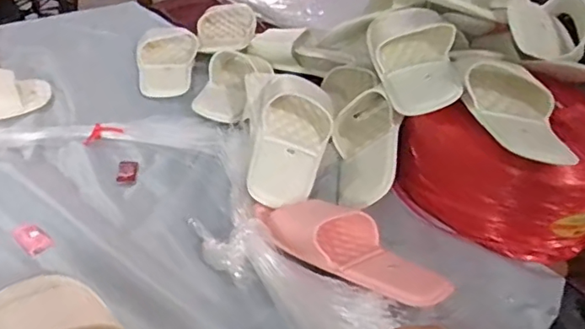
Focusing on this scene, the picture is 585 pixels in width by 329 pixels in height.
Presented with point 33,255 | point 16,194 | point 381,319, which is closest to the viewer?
point 381,319

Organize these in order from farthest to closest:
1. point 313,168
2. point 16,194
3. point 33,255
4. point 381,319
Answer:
point 313,168
point 16,194
point 33,255
point 381,319

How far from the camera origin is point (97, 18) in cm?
108.3

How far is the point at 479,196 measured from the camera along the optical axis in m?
0.667

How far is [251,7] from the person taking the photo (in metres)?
1.193

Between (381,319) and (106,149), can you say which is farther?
(106,149)

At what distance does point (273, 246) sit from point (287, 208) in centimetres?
6.6

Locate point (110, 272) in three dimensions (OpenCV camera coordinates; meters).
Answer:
(-0.185, 0.110, 0.565)

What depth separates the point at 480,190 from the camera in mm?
660

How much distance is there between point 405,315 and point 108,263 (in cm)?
30.6

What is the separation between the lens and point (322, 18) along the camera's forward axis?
1173 millimetres

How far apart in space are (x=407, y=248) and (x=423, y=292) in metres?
0.119

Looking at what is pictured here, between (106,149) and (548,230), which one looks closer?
(548,230)

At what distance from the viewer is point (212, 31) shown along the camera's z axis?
3.533ft

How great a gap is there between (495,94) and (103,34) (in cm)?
69.8

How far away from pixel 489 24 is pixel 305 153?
1.083 feet

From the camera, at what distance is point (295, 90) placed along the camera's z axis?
0.789 m

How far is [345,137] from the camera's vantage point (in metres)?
0.853

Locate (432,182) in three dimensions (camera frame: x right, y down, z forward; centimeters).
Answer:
(17.9, 2.3, 71.3)

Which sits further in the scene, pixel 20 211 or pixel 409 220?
pixel 409 220

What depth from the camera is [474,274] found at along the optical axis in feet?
2.085

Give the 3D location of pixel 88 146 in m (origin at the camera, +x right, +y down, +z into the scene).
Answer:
(-0.274, -0.024, 0.743)

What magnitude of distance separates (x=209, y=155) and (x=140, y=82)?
0.755ft
